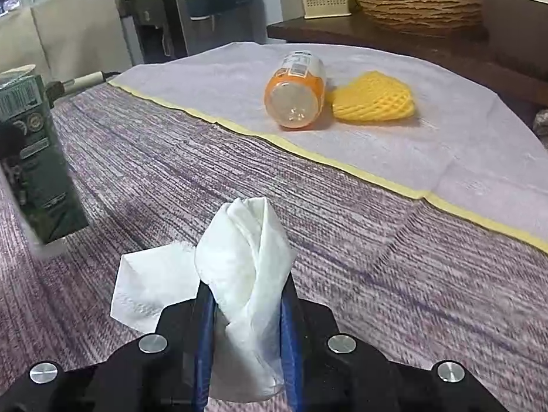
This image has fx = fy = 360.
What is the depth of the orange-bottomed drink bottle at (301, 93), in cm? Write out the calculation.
Physical size ≈ 5.9 cm
Edge pixels: (270, 77), (325, 105)
Apparent size = √((325 - 270)² + (105 - 77)²) = 62 px
Distance = focal length × physical size / apparent size = 360 × 5.9 / 62 = 34.3 cm
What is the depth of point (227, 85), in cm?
50.8
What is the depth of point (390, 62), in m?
0.484
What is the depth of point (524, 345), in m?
0.137
